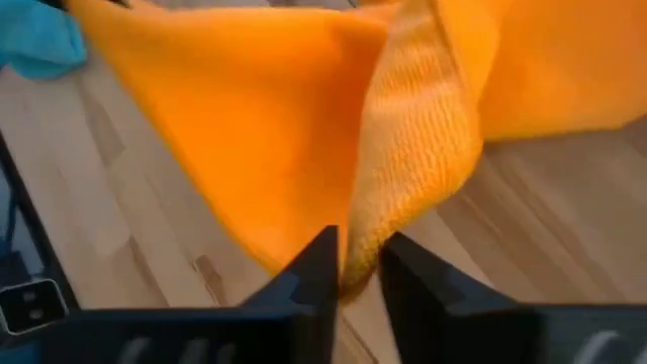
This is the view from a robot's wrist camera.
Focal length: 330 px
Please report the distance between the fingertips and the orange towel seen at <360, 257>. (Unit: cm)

2.0 centimetres

